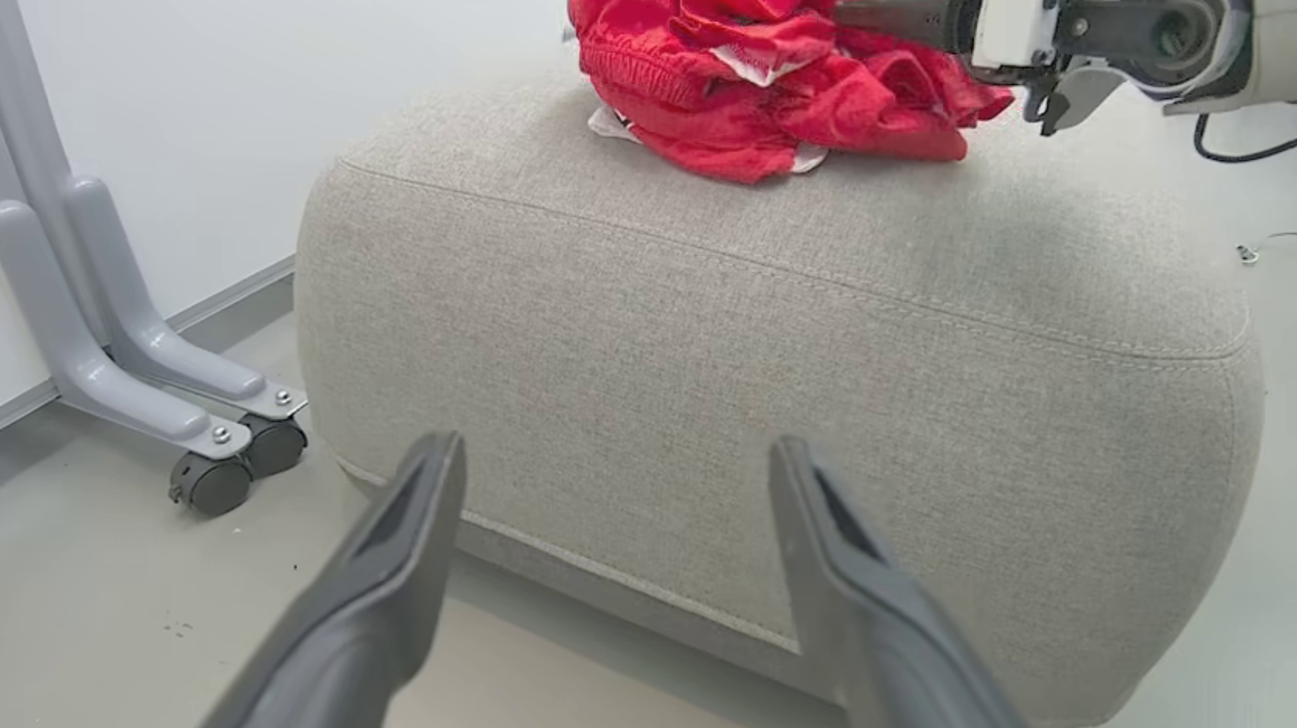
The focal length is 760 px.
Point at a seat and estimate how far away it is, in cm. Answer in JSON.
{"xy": [782, 351], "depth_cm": 35.9}
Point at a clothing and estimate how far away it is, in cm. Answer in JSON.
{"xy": [766, 39], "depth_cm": 36.0}
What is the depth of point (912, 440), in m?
0.347
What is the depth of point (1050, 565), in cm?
34.7
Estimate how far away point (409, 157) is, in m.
0.444
